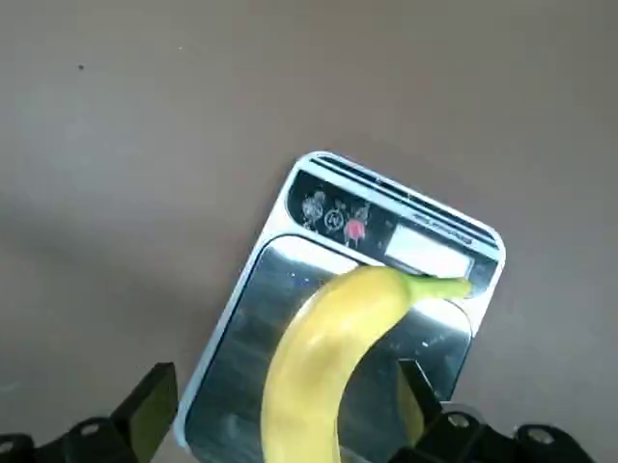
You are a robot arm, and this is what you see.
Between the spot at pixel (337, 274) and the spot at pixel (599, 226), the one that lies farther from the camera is the spot at pixel (599, 226).
